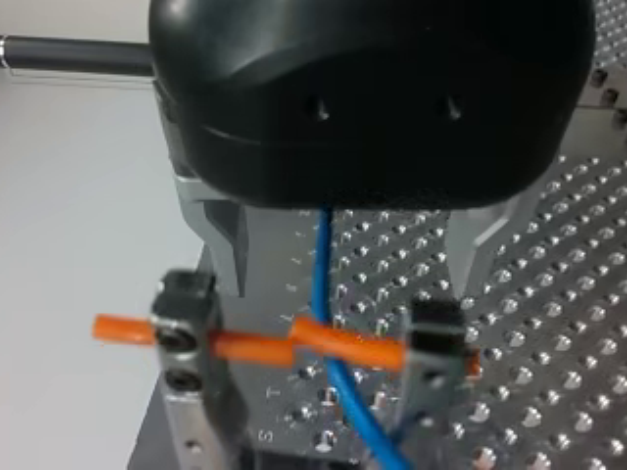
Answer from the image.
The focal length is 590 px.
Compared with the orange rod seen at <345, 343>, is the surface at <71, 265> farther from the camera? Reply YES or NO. YES
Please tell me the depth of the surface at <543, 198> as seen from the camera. 0.35 meters
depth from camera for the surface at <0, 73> 1.93 meters
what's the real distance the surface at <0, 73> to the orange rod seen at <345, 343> 2.19 meters
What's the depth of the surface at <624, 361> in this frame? 0.26 meters
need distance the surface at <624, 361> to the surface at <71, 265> 1.20 meters
